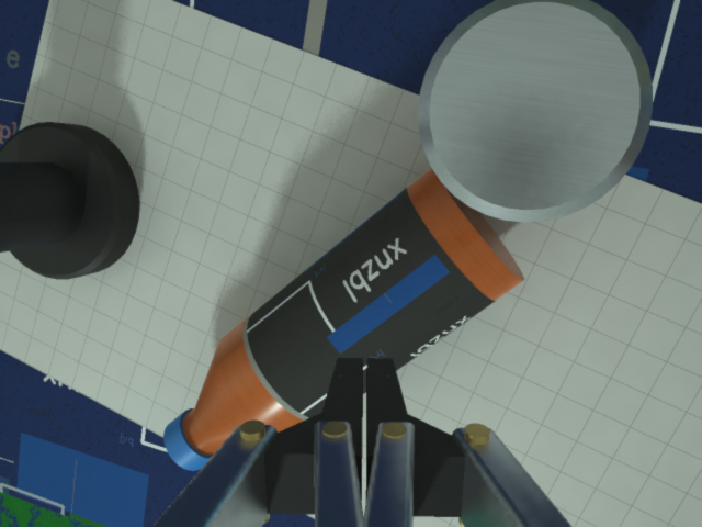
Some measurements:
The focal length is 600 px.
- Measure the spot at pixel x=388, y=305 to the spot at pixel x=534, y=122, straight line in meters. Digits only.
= 0.105
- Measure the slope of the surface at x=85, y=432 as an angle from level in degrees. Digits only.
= 0
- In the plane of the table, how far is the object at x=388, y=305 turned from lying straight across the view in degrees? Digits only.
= 39
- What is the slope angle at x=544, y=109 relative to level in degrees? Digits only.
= 0
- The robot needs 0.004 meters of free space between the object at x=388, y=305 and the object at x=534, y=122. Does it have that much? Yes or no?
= yes
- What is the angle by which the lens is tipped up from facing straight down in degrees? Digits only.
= 17
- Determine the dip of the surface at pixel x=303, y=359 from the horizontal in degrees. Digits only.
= 1
